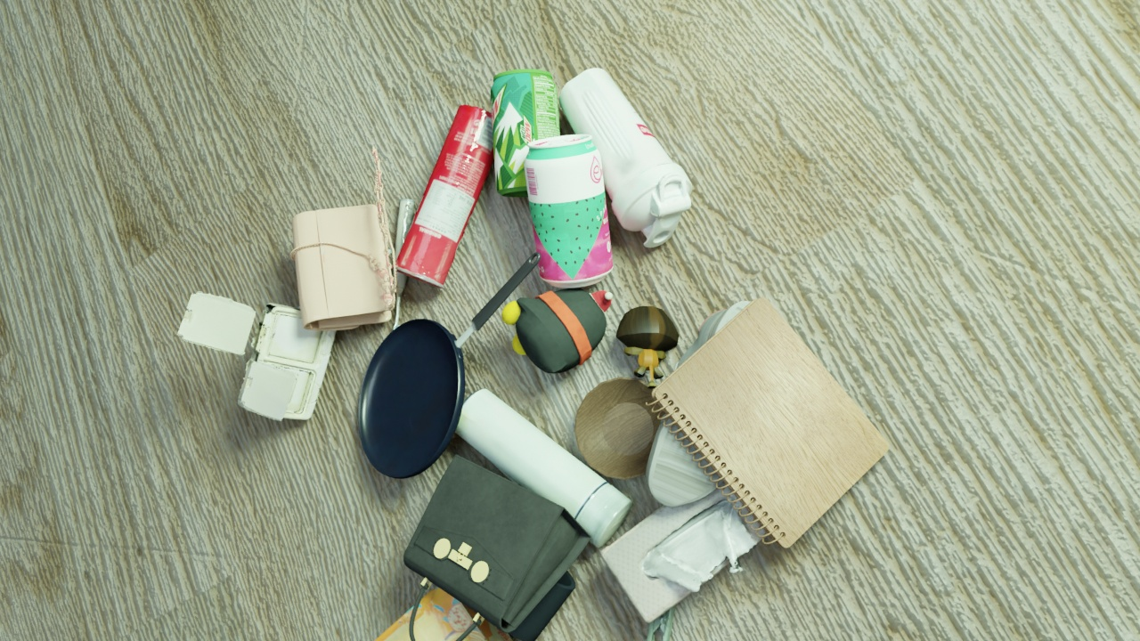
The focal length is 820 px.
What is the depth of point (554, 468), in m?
0.922
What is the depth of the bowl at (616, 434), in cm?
94.9
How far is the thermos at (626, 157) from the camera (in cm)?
97.6
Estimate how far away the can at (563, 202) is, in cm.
94.9
